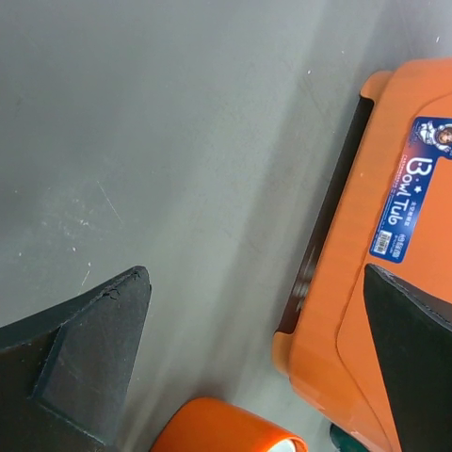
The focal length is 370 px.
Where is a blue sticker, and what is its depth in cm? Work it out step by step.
Position in the image: (434, 137)
Opposite edges: (393, 261), (445, 118)
Span in the image = √((445 - 393)² + (261 - 118)²) = 152 px
True span ≈ 11.8 cm
Distance = focal length · true span / span in the image = 370 · 11.8 / 152 = 28.7 cm
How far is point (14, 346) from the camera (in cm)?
7.0
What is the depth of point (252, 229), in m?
0.282
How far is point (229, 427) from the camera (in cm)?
24.0
